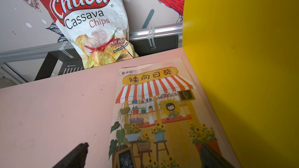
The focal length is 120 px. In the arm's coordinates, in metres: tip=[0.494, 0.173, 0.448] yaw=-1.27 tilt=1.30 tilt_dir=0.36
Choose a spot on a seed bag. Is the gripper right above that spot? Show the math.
Seed bag: at (154, 109)
Where the gripper would land: (146, 157)
Error right in the picture ≈ 0.011 m
Error up in the picture ≈ 0.047 m
Picture right, in the arm's axes = (cos(yaw), sin(yaw)) = (cos(-1.27), sin(-1.27)) = (0.296, -0.955)
Picture up, in the arm's axes = (-sin(yaw), cos(yaw)) = (0.955, 0.296)
Move = error right * picture right + error up * picture up = 0.011 * (0.296, -0.955) + 0.047 * (0.955, 0.296) = (0.048, 0.003) m
Target = tip + move = (0.494, 0.173) + (0.048, 0.003) = (0.542, 0.176) m
Distance to move = sqrt(0.048^2 + 0.003^2) = 0.048 m
Lined up (within 0.02 m)? 0.048 >= 0.02, so no
